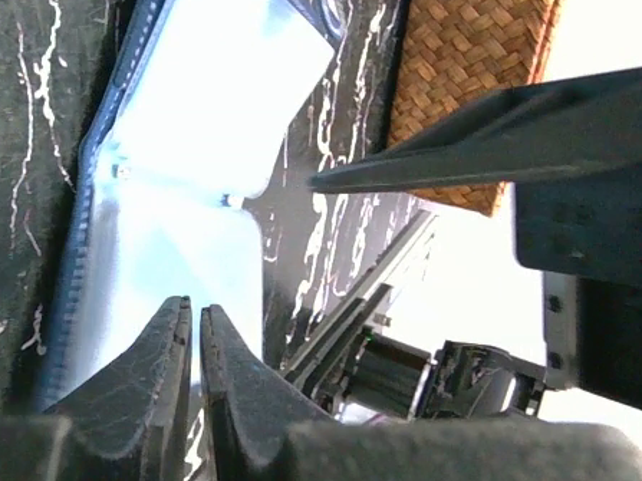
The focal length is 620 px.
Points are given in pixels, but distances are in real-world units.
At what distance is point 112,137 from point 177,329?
63mm

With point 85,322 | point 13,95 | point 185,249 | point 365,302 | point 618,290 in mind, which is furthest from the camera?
point 365,302

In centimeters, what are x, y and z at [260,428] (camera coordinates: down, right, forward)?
(2.2, -0.7, 7.3)

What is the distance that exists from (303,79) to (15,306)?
0.440 ft

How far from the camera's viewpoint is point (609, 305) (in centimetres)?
22.0

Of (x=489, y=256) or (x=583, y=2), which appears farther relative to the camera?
(x=489, y=256)

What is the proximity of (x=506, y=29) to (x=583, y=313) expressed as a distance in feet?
0.705

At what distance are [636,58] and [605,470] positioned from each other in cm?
69.6

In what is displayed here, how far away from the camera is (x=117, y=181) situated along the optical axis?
16.0 centimetres

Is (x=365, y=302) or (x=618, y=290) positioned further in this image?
(x=365, y=302)

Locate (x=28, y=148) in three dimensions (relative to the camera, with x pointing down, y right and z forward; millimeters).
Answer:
(-22, -69, 136)

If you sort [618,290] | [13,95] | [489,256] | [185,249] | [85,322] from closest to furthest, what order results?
[13,95] → [85,322] → [185,249] → [618,290] → [489,256]

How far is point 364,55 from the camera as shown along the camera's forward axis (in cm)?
35.5

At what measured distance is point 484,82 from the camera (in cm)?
39.8

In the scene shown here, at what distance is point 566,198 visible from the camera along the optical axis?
0.658 ft

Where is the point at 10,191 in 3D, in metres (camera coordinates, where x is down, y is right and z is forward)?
(-0.011, -0.072, 0.134)

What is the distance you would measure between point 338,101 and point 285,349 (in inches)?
5.86

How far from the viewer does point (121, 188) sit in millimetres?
161

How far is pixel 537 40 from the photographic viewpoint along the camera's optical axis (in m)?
0.378

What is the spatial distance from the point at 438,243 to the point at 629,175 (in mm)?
615

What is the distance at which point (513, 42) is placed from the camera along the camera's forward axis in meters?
0.382

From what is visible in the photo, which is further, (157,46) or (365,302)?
(365,302)

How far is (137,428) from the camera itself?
0.070m
